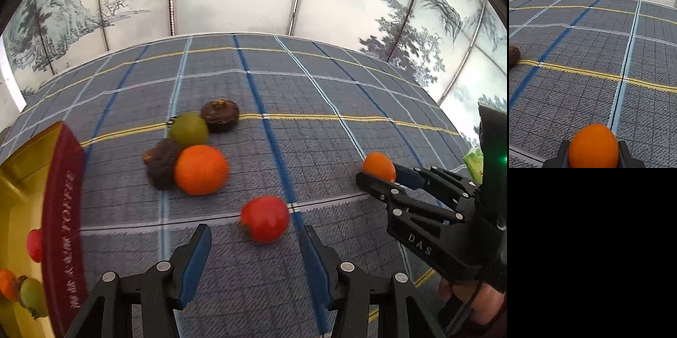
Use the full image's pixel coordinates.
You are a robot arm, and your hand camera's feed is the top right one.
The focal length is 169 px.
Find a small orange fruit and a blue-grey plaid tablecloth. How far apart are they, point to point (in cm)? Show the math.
Small orange fruit: at (594, 153), depth ≈ 9.7 cm
Blue-grey plaid tablecloth: at (663, 87), depth ≈ 17.2 cm
Offset across the image ≈ 8.9 cm
Depth offset = 17.2 − 9.7 = 7.5 cm
Distance = √(offset across the image² + depth offset²) = √(8.9² + 7.5²) = 11.6 cm
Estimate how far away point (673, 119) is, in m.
0.145
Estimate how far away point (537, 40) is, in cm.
23.7
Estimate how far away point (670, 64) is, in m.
0.198
